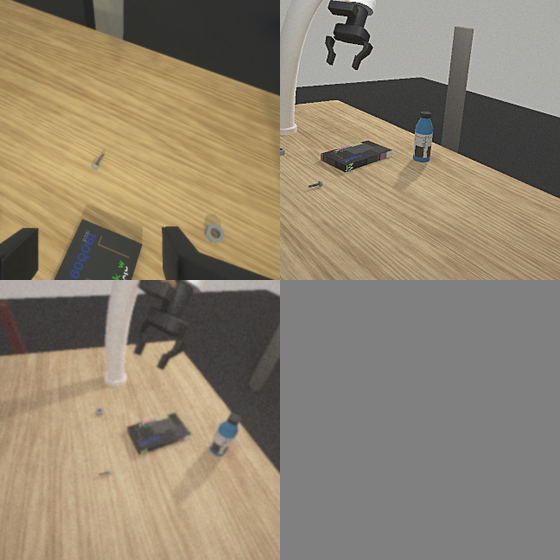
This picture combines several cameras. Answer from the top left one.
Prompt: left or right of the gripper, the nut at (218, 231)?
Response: Right

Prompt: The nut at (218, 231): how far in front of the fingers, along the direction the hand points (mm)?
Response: About 249mm

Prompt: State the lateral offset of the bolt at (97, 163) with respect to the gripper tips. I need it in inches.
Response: Left by 1.7in

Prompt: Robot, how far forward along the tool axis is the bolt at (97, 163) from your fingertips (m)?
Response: About 0.304m

